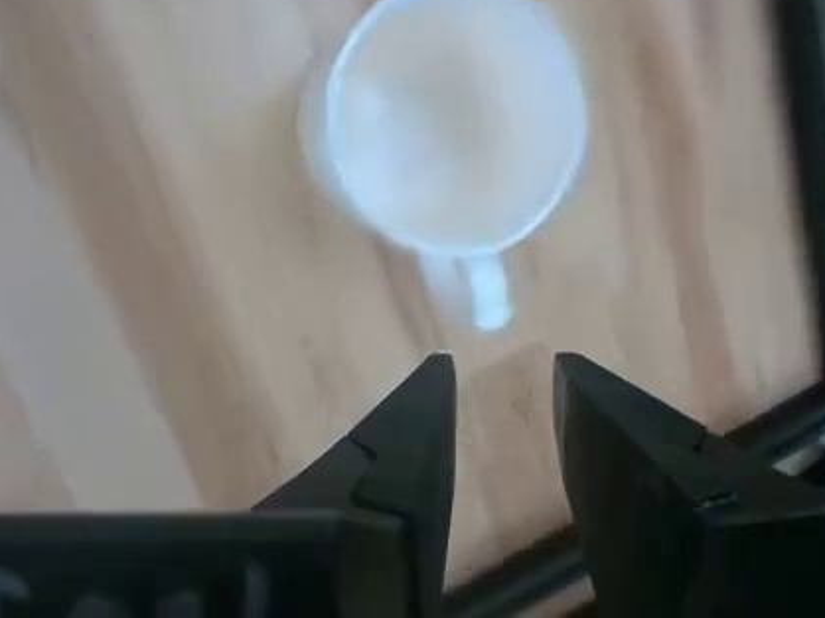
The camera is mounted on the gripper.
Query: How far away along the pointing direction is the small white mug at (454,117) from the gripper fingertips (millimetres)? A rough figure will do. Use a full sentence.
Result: Along where the gripper points, the separation between its tips and the small white mug at (454,117) is 198 mm.
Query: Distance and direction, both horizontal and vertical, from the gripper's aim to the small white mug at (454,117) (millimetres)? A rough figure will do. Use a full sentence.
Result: Relative to where the gripper currently aims, the small white mug at (454,117) lies 5 mm left and 17 mm up.
